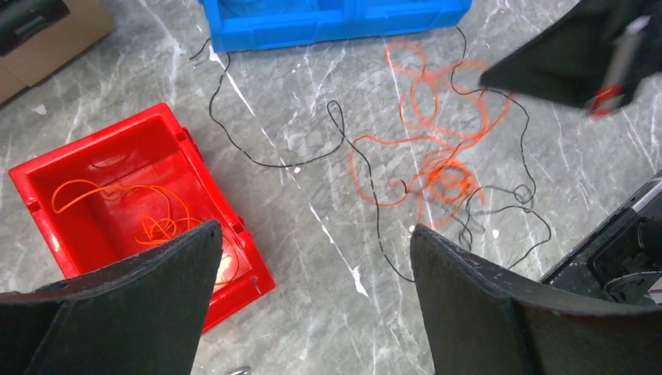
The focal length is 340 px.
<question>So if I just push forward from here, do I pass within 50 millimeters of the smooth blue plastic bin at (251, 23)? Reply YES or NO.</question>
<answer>NO.</answer>
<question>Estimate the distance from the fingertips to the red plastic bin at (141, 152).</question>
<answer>231 millimeters.</answer>
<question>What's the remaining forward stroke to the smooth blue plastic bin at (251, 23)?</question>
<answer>261 millimeters.</answer>
